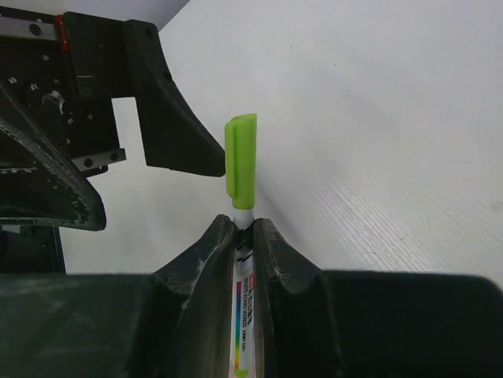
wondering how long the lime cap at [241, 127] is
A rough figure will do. 40 millimetres.
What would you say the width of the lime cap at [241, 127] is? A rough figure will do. 13 millimetres.
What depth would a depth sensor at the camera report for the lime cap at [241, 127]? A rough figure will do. 127 millimetres.
